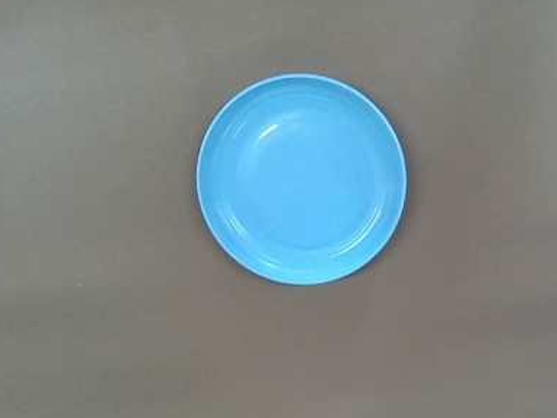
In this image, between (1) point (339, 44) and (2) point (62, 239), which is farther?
(2) point (62, 239)

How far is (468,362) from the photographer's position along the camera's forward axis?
0.566 meters

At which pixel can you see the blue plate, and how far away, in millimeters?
(301, 178), 556 millimeters

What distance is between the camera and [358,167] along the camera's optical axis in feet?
1.790

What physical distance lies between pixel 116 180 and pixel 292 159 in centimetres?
18.1

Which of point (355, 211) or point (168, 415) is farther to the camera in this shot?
point (168, 415)

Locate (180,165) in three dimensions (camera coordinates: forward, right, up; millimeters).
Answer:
(575, -96, 42)

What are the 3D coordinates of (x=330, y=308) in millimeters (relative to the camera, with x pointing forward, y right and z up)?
(577, 55, -105)

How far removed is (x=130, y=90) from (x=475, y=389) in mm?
468

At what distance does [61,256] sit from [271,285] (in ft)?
0.733

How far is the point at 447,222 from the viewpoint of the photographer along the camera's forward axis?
547 mm

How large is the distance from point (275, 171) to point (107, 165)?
17.0 cm

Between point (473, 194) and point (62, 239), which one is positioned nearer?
point (473, 194)

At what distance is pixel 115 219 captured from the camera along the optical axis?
0.594 m

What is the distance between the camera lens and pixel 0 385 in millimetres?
645

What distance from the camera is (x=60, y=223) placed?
603 mm

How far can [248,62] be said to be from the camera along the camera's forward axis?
55.0 cm

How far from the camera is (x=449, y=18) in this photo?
518 millimetres
